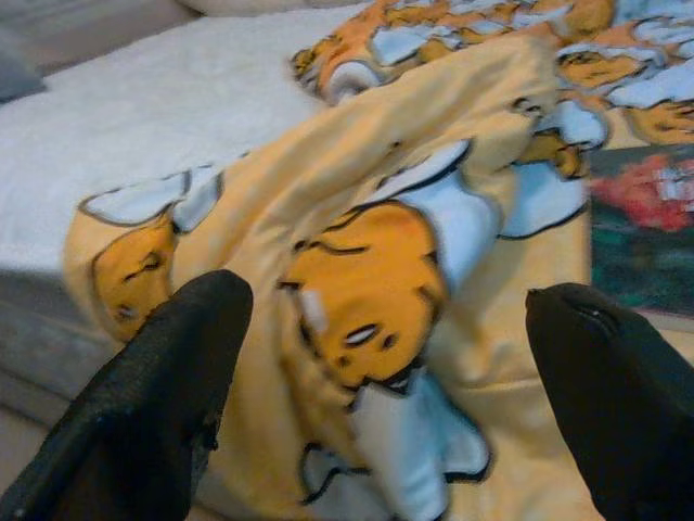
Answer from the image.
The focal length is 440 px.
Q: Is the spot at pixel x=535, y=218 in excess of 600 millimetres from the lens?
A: Nope.
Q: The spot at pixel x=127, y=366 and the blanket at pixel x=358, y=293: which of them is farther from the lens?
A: The blanket at pixel x=358, y=293.
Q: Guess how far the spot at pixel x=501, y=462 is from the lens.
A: Approx. 260 millimetres.
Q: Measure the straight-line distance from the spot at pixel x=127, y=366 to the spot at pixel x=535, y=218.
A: Approx. 354 millimetres.
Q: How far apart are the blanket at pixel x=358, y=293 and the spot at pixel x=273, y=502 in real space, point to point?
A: Approx. 234 millimetres.
